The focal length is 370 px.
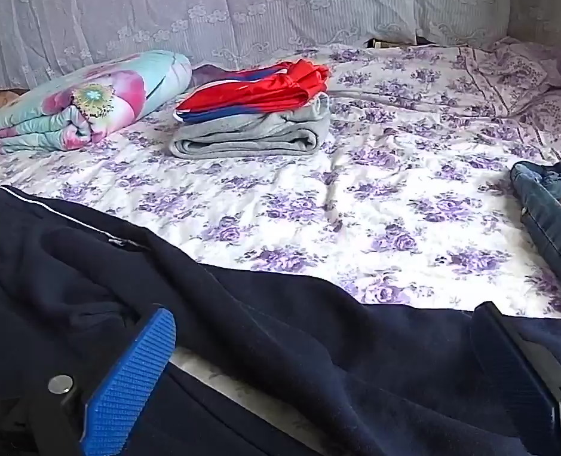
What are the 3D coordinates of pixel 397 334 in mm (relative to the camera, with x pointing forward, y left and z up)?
(195, -65, -61)

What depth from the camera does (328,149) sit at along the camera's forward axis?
0.531m

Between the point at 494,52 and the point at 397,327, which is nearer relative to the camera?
the point at 397,327

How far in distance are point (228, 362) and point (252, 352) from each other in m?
0.027

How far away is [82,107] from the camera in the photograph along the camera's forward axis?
58.0 cm

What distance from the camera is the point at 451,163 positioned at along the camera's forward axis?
0.445 m

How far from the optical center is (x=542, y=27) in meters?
0.647

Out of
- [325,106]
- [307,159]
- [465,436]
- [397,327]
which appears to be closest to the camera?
[465,436]

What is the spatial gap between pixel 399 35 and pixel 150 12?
26.31 inches

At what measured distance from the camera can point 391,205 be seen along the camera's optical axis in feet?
1.231

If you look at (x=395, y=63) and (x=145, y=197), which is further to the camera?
(x=395, y=63)

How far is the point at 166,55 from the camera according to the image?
0.849 m

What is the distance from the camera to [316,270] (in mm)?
289

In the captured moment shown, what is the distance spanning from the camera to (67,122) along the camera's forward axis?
1.979 feet

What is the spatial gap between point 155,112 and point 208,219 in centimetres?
53.0

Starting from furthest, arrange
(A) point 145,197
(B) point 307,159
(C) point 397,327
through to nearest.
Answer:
(B) point 307,159, (A) point 145,197, (C) point 397,327

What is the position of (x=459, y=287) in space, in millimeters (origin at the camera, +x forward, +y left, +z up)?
(252, -133, -47)

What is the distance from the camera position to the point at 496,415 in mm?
145

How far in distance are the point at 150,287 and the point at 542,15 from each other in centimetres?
101.2

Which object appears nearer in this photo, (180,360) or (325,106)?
(180,360)

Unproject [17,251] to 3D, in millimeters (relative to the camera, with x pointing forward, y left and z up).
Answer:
(303, 268, -29)

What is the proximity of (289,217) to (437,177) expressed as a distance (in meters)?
0.197

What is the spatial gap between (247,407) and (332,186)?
11.48 inches
